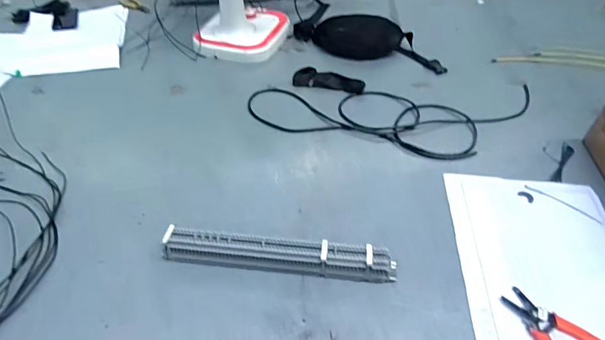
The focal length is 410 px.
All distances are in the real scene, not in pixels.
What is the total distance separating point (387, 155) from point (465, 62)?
58.8 cm

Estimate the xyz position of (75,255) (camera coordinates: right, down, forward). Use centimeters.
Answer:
(-39.2, 14.7, 71.6)

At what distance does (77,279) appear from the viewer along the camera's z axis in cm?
68.0

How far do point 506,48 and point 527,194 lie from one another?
70.7cm

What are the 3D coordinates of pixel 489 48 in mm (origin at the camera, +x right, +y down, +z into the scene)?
(622, -403, 1381)

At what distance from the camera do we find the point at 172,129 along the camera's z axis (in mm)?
1010

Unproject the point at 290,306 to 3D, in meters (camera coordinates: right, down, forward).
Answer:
(-0.018, 0.213, 0.648)

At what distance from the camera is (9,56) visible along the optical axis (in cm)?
123.5

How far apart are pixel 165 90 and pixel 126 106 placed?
11.2 centimetres

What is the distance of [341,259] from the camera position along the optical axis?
664 mm

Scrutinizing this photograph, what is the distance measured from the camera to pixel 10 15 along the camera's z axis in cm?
145.0

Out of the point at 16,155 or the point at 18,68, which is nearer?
the point at 16,155

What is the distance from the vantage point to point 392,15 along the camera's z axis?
1.569m

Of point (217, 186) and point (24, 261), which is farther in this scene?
point (217, 186)

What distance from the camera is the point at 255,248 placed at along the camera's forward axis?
0.678 meters

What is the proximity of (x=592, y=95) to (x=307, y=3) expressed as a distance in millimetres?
1006

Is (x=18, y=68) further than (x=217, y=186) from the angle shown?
Yes

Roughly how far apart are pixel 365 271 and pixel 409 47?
90.6cm

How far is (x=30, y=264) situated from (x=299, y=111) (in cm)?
65.4

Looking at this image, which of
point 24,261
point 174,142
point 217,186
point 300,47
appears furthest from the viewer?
point 300,47

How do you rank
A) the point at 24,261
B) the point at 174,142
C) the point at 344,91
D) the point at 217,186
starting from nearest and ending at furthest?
the point at 24,261, the point at 217,186, the point at 174,142, the point at 344,91

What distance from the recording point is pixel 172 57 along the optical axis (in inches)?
48.89

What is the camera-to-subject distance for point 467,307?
668mm
